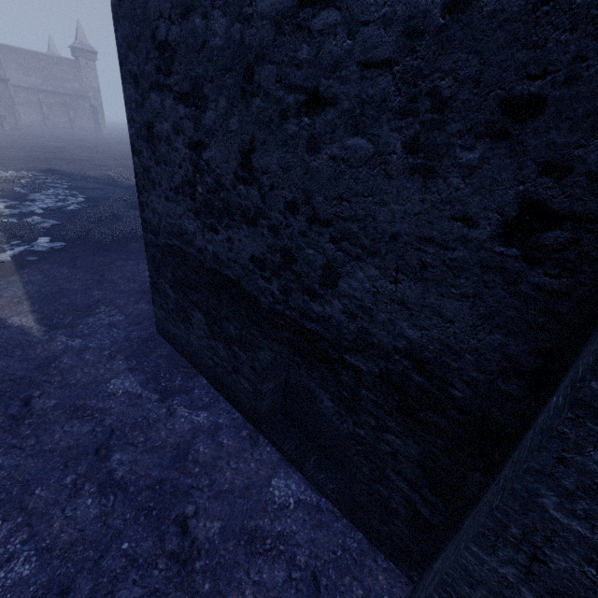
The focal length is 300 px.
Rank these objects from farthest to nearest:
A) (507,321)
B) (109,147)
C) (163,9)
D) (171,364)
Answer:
(109,147) > (171,364) > (163,9) > (507,321)

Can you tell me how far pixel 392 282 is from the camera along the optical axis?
89.8 inches

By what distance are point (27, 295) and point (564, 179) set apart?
32.3ft

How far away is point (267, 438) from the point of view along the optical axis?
452cm

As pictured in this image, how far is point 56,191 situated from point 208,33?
61.1 ft

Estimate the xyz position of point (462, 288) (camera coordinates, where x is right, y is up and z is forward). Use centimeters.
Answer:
(107, 7, 195)

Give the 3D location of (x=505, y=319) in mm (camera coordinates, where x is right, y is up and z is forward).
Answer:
(1268, -123, 1832)

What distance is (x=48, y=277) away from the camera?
321 inches

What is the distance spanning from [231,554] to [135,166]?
5.61m

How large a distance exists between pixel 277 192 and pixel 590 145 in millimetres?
2120

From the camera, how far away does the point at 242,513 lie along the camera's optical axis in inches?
144

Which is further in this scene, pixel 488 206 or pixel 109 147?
pixel 109 147

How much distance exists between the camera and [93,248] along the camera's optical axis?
33.7 feet

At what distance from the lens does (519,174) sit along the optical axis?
1.58 meters

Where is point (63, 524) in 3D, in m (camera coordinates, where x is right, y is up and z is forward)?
(-2.65, -2.54, 3.36)

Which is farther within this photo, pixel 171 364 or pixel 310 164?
pixel 171 364

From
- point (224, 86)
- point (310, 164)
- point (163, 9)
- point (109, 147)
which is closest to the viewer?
point (310, 164)

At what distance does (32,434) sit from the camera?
13.9 ft

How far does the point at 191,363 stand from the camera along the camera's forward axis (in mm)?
5758

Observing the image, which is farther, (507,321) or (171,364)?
(171,364)

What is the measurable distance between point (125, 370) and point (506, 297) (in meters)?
5.93

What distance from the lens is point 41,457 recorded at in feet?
13.0

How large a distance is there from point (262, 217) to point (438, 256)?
1.78 meters
